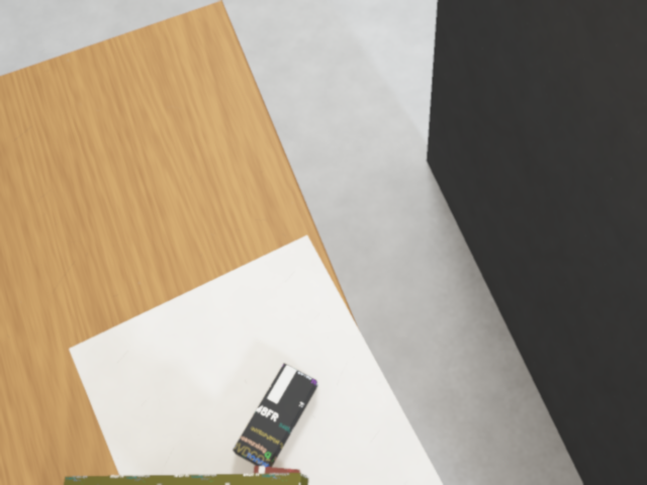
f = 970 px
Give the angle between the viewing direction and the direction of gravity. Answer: 25°
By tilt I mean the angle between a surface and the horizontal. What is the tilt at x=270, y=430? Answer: 0°
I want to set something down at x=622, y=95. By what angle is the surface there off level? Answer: 90°
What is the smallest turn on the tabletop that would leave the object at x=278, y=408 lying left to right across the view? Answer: 61°
